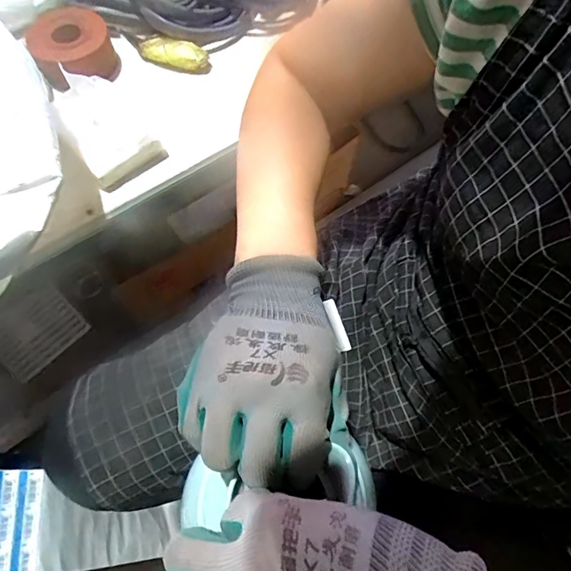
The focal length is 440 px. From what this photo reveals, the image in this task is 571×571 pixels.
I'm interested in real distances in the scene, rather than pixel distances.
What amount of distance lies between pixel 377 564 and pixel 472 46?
0.27m

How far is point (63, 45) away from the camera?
1.923ft

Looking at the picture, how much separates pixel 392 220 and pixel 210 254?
45.1 centimetres

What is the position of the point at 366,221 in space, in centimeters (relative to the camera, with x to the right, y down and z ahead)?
(9.9, -7.8, 53.6)

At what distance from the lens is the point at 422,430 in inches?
15.94

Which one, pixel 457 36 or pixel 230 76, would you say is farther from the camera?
pixel 230 76

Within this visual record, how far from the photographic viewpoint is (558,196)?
23.7cm

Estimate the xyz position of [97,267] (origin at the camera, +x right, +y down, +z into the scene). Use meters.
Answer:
(-0.302, -0.028, 0.711)

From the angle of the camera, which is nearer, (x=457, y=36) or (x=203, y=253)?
(x=457, y=36)

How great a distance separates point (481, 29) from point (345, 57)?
132 millimetres

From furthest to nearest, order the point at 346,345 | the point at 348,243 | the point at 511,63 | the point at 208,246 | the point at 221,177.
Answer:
the point at 208,246, the point at 221,177, the point at 348,243, the point at 346,345, the point at 511,63

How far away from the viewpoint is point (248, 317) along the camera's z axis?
0.28m

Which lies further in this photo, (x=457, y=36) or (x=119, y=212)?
(x=119, y=212)

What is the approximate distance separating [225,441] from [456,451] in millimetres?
232

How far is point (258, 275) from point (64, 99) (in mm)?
406

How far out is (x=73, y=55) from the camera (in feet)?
1.98

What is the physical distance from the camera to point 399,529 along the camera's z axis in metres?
0.21

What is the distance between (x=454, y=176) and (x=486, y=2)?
0.342 feet

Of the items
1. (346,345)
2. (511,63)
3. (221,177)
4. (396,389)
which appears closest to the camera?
(511,63)

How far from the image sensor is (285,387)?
0.24m

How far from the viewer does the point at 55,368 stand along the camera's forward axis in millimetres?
1082

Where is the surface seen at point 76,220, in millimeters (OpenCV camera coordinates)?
(-241, -76, 511)

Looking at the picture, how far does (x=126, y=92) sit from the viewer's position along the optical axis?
0.62 metres
